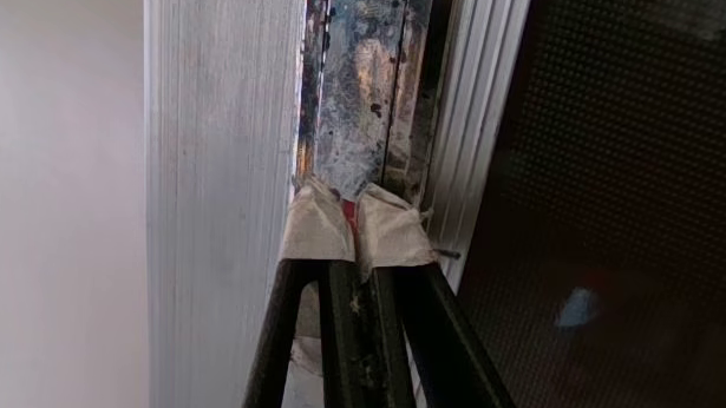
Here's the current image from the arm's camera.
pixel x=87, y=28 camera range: 44 cm
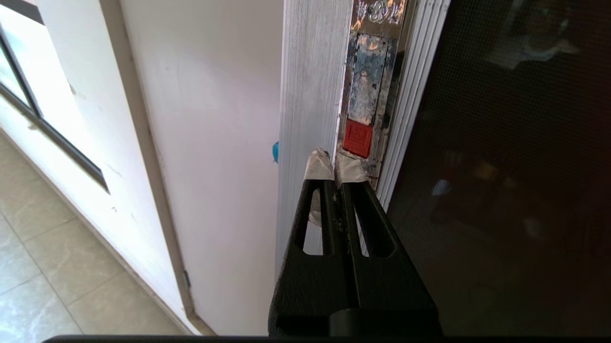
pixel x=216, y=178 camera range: 65 cm
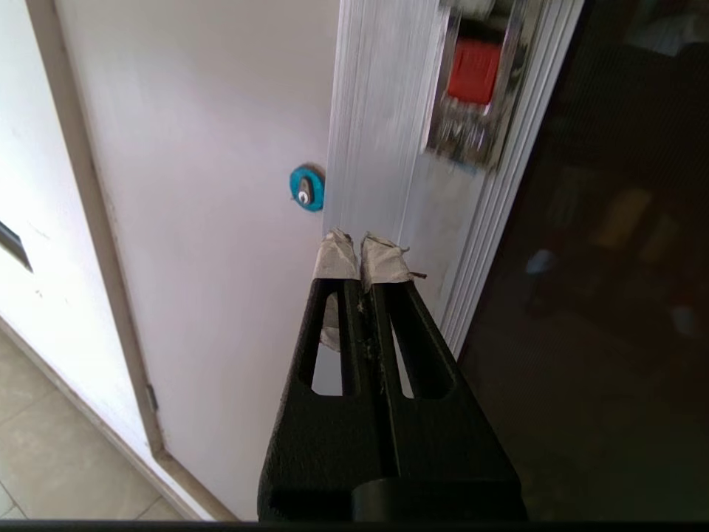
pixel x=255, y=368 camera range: 71 cm
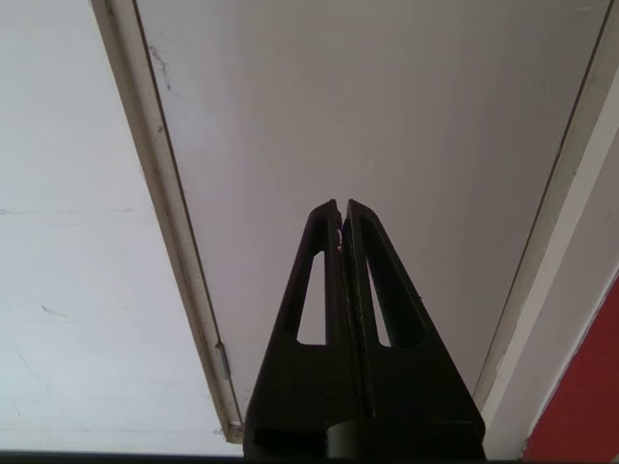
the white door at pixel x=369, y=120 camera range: 55 cm
